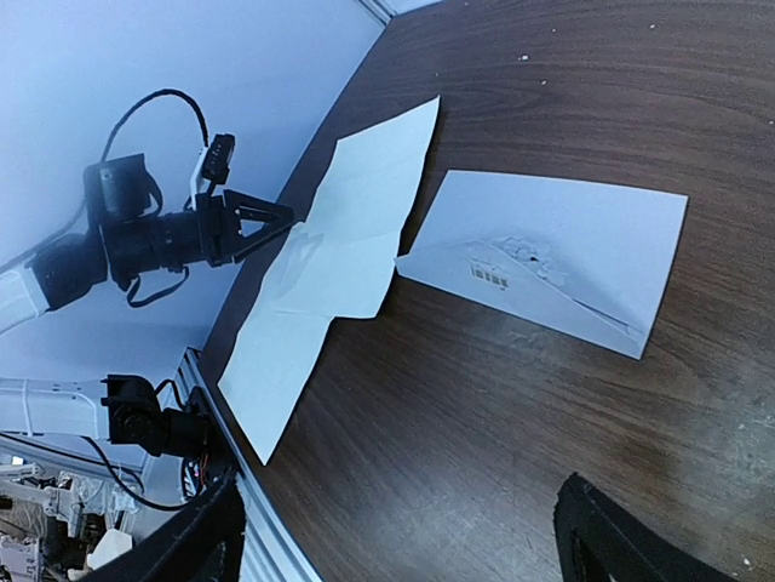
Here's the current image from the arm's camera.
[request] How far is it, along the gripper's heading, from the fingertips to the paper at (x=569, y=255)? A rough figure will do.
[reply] Still 0.19 m.
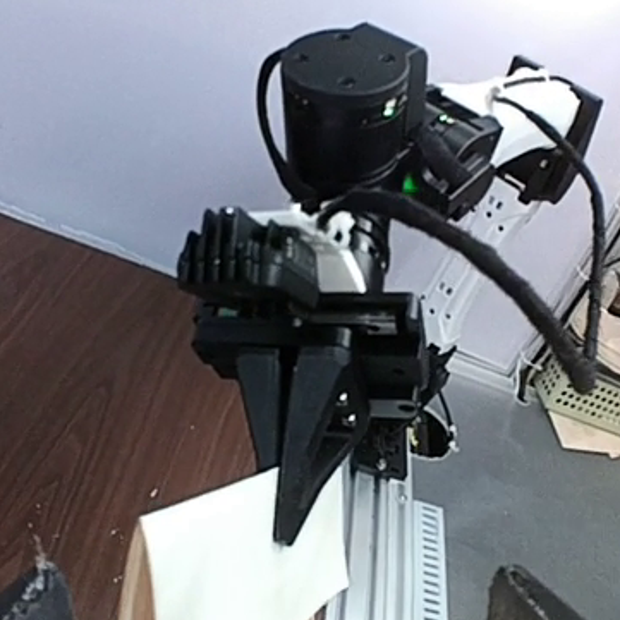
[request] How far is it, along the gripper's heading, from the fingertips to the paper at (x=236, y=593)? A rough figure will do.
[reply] Still 0.06 m.
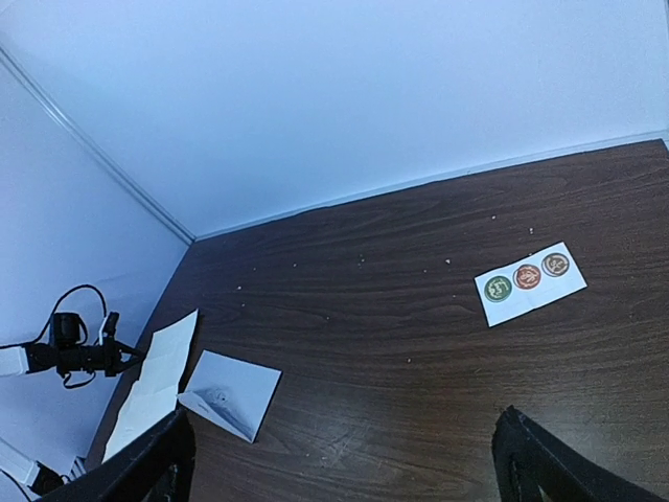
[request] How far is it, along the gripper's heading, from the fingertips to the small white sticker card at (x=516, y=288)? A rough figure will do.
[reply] Still 0.25 m.
